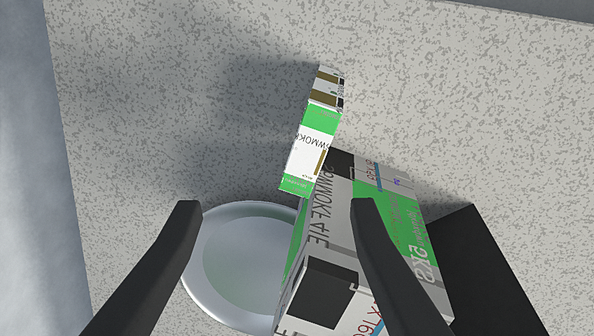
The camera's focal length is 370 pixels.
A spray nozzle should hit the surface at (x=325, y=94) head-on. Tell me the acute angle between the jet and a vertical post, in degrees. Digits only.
90
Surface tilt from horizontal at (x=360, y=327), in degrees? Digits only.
0
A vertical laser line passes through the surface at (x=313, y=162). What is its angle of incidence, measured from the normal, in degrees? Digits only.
0
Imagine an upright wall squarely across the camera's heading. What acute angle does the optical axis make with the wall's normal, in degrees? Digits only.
63
